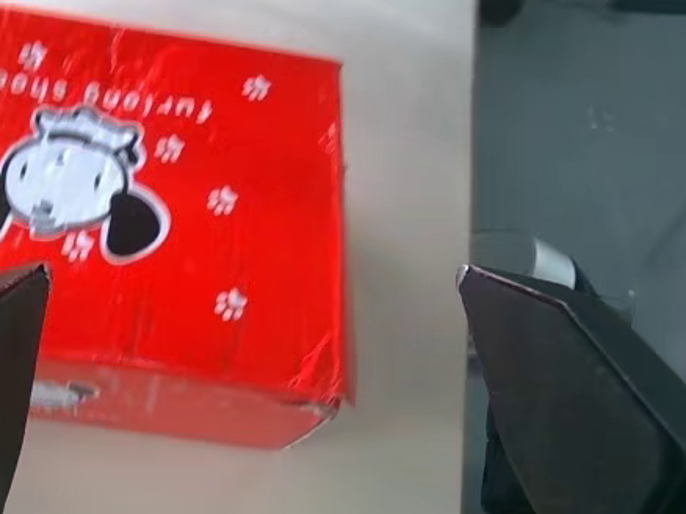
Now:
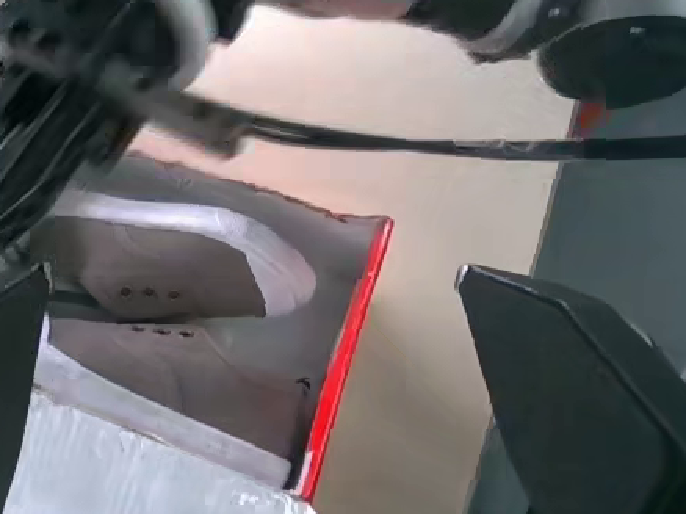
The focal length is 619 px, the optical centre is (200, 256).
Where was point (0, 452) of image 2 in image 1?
on the gripper
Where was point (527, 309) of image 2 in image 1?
on the gripper
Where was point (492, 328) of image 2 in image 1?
on the gripper
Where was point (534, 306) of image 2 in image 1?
on the gripper
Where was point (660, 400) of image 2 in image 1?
on the gripper
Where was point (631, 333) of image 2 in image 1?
on the gripper
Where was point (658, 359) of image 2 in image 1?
on the gripper
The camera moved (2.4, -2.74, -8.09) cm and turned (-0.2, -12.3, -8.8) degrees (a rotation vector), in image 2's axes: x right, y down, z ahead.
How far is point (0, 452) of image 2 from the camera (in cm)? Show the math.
In image 1: it moves with the camera, so can't triangulate
Estimated depth: about 8.2 cm
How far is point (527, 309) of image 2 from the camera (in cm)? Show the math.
In image 1: it moves with the camera, so can't triangulate
Estimated depth: about 8.5 cm
